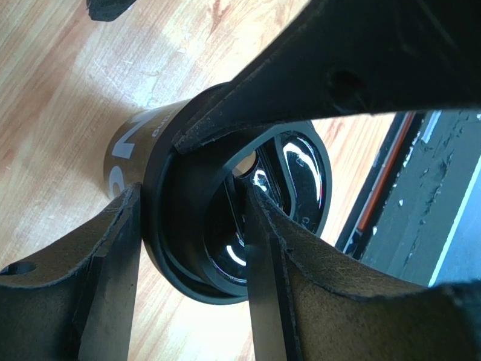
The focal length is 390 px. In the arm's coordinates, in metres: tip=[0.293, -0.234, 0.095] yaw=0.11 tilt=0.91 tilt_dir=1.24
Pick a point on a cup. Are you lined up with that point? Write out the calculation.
Cup: at (126, 148)
Going straight down, the gripper lands at: (193, 196)
Gap right in the picture ≈ -0.010 m
Gap up in the picture ≈ 0.014 m
Picture right, in the arm's axes = (cos(yaw), sin(yaw)) = (cos(0.11), sin(0.11)) = (0.994, 0.110)
Picture up, in the arm's axes = (-sin(yaw), cos(yaw)) = (-0.110, 0.994)
Move = gap right × picture right + gap up × picture up = -0.010 × (0.994, 0.110) + 0.014 × (-0.110, 0.994) = (-0.011, 0.013) m
Goal = tip + move = (0.293, -0.234) + (-0.011, 0.013) = (0.282, -0.221) m
Distance to move = √((-0.011)² + 0.013²) = 0.017 m
Lined up (within 0.02 m)? 0.017 < 0.02, so yes
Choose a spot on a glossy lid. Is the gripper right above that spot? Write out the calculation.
Glossy lid: at (293, 175)
Going straight down, the gripper lands at: (193, 196)
Gap right in the picture ≈ 0.036 m
Gap up in the picture ≈ 0.007 m
Picture right, in the arm's axes = (cos(yaw), sin(yaw)) = (cos(0.11), sin(0.11)) = (0.994, 0.110)
Picture up, in the arm's axes = (-sin(yaw), cos(yaw)) = (-0.110, 0.994)
Move = gap right × picture right + gap up × picture up = 0.036 × (0.994, 0.110) + 0.007 × (-0.110, 0.994) = (0.035, 0.011) m
Goal = tip + move = (0.293, -0.234) + (0.035, 0.011) = (0.328, -0.223) m
Distance to move = √(0.035² + 0.011²) = 0.037 m
Lined up (within 0.02 m)? 0.037 ≥ 0.02, so no
